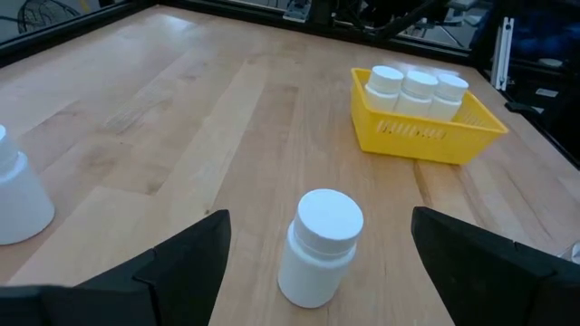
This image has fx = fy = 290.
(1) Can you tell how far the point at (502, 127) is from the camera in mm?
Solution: 290 millimetres.
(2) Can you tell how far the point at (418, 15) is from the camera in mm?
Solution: 579 millimetres.
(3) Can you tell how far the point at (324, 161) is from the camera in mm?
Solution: 297 millimetres.
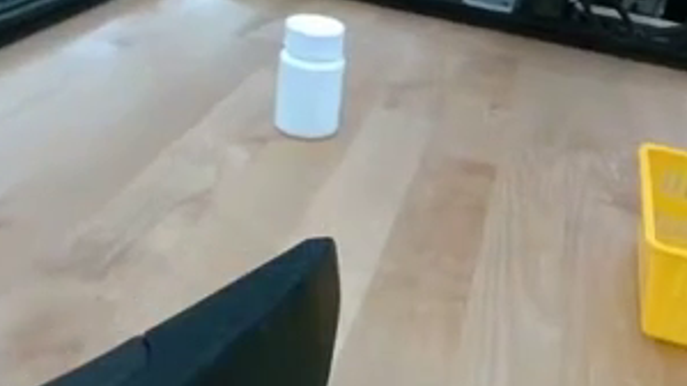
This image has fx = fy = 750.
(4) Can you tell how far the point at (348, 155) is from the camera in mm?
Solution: 453 millimetres.
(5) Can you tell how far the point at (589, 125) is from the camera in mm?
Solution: 515 millimetres.
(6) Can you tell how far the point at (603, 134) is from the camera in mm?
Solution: 506 millimetres.
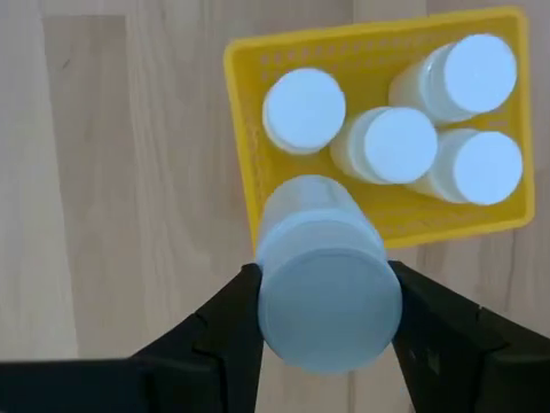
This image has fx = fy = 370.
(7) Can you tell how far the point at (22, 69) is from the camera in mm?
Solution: 210 millimetres.
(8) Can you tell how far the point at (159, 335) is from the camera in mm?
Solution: 244 millimetres.
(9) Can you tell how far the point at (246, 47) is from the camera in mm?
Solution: 169 millimetres.
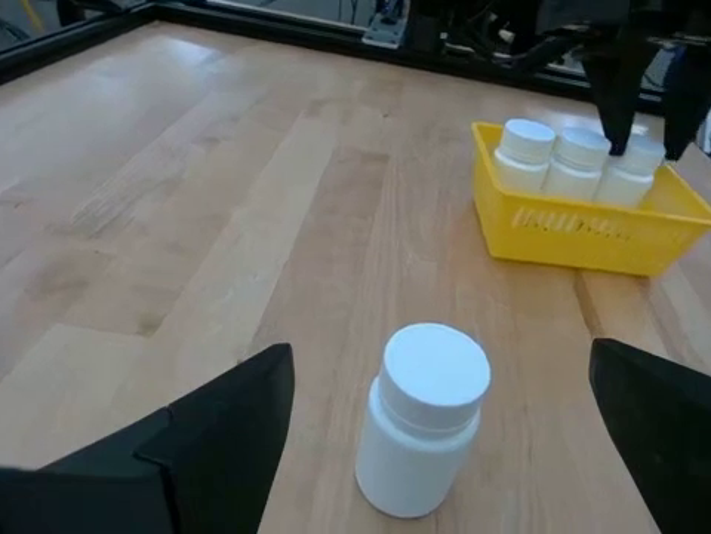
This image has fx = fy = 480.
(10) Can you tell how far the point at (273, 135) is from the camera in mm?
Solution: 419 millimetres.
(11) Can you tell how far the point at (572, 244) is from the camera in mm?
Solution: 300 millimetres.
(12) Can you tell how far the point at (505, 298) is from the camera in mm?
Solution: 286 millimetres.
